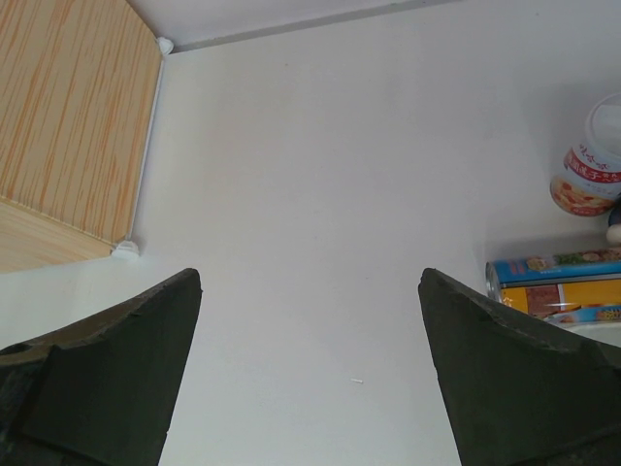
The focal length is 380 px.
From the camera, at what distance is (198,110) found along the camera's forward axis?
0.615 metres

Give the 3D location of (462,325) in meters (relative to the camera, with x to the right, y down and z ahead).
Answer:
(0.042, 0.026, 0.107)

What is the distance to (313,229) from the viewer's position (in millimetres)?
483

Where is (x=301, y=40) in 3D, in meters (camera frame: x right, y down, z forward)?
(-0.020, -0.308, 0.603)

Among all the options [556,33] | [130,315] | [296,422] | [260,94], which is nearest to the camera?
[130,315]

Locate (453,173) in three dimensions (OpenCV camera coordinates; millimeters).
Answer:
(169, -72, 456)

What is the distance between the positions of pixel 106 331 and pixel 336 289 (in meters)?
0.374

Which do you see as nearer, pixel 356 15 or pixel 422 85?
pixel 422 85

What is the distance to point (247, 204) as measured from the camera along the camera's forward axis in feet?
1.724

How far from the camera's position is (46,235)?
463mm

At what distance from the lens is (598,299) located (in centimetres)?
31.8

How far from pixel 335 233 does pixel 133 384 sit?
0.389 m

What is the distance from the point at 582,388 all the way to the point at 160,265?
0.537 meters

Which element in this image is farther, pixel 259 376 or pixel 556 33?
pixel 556 33

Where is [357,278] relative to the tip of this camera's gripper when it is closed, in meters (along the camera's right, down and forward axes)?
(0.054, 0.036, 0.297)

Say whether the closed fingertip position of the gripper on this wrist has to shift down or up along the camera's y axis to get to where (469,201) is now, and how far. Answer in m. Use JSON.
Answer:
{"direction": "up", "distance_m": 0.053}

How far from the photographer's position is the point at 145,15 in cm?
64.4

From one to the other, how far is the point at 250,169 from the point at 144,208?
180 millimetres

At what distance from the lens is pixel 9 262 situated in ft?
1.613

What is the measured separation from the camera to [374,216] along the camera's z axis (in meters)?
0.466

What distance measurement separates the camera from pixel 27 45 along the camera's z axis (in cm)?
44.5

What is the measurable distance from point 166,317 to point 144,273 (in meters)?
0.467

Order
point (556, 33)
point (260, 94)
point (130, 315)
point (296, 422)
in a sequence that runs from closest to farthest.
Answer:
point (130, 315) < point (296, 422) < point (556, 33) < point (260, 94)

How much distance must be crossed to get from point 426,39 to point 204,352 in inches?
20.51

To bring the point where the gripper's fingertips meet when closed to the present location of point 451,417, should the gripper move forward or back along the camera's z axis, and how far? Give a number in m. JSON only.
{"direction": "back", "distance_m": 0.033}

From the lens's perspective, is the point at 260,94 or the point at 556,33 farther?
the point at 260,94

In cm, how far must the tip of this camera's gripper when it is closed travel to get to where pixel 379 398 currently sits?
30.0
